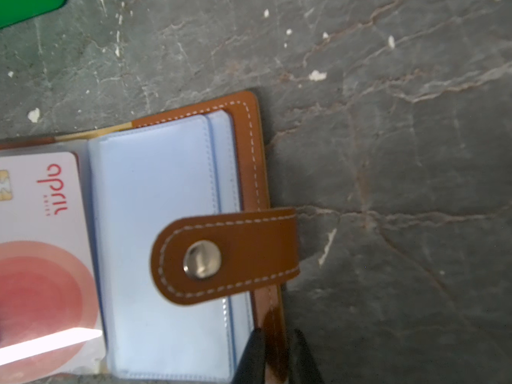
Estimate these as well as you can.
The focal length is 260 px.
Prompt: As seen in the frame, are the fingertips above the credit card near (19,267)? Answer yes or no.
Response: no

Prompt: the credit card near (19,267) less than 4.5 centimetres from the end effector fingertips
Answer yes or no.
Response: no

